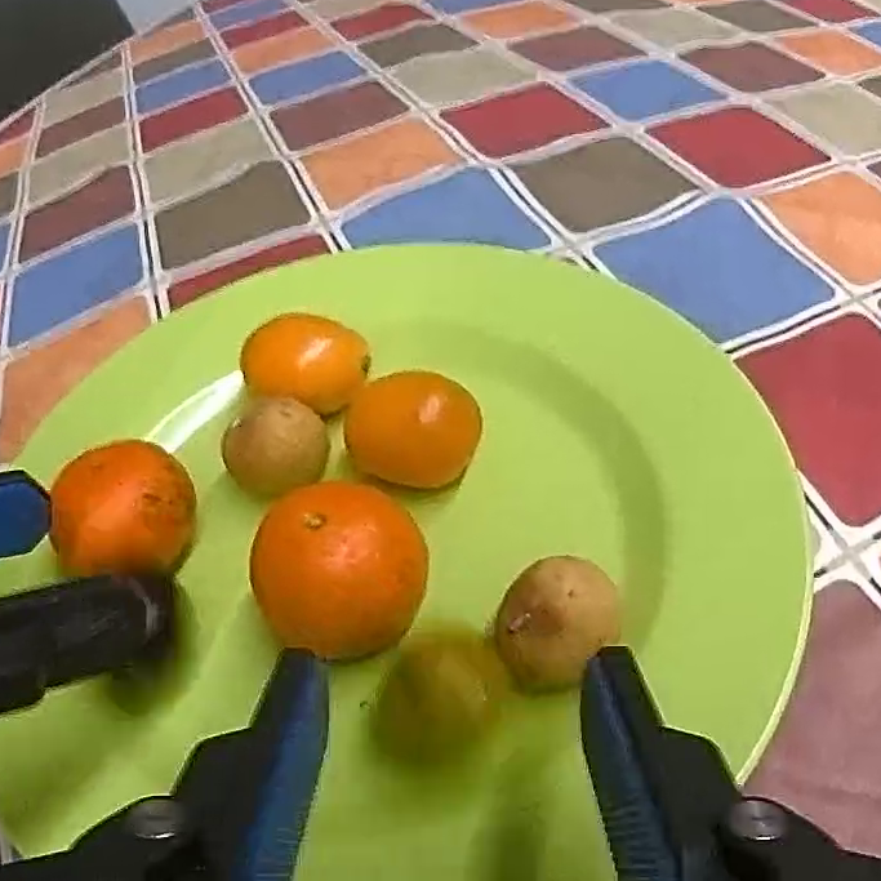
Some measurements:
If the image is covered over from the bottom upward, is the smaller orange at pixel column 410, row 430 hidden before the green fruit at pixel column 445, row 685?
No
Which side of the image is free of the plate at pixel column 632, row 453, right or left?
Left
